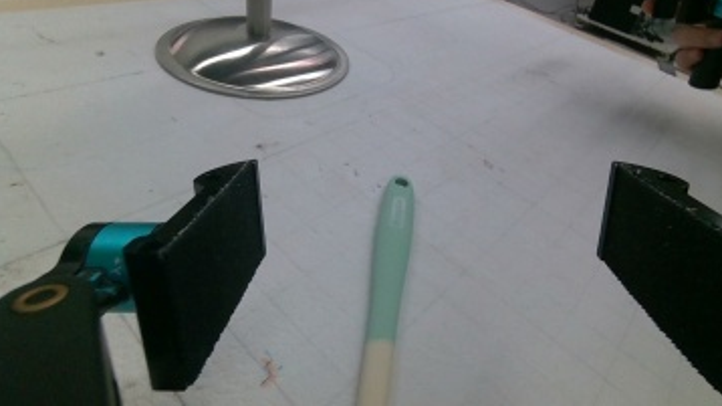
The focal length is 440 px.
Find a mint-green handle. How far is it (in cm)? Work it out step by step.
Location: (394, 233)
Opposite edges: (373, 256), (405, 261)
Size in pixels = sqrt((405 - 373)^2 + (261 - 256)^2) = 32 px
Real size: about 1.5 cm
Distance from the camera = focal length * real size / size in pixels = 440 * 1.5 / 32 = 20.6 cm
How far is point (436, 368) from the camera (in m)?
0.172
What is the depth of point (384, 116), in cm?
31.9
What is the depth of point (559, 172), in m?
0.306
